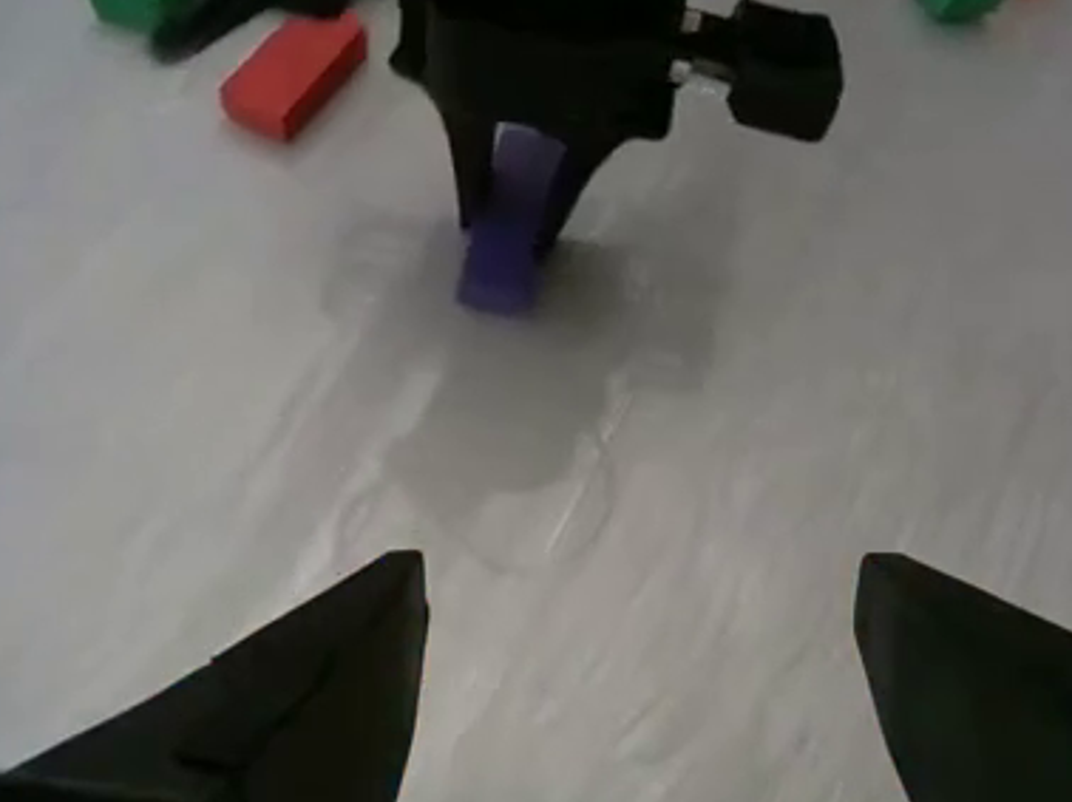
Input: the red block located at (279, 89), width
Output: 0.034 meters
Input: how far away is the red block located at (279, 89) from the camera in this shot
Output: 0.353 meters
